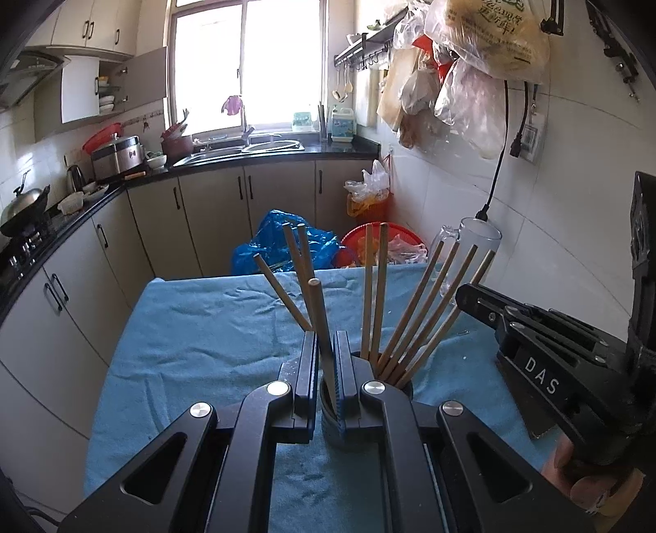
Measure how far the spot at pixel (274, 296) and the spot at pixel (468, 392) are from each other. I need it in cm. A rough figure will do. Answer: 35 cm
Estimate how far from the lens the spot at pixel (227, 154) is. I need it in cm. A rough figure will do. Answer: 124 cm
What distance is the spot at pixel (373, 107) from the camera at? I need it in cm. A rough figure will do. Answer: 114 cm
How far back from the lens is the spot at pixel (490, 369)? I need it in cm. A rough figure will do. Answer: 31 cm
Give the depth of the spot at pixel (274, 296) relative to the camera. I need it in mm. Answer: 434 mm
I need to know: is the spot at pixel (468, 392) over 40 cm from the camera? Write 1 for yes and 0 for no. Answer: 0
